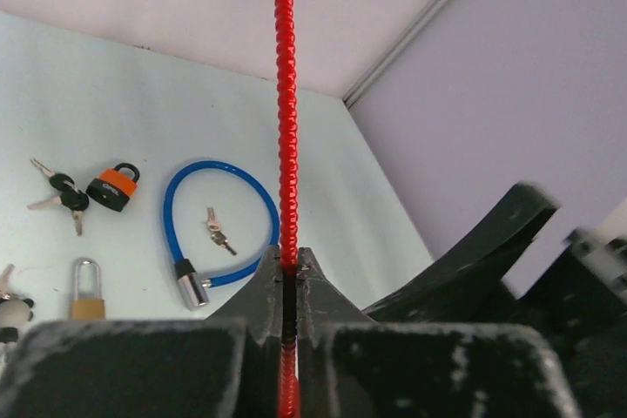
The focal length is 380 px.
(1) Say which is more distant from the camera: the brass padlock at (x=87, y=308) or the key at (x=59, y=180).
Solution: key
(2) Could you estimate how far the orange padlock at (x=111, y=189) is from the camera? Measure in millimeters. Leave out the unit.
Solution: 438
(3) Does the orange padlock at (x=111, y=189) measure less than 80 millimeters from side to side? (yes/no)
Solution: Yes
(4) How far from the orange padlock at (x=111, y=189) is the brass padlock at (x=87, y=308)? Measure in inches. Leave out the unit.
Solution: 5.5
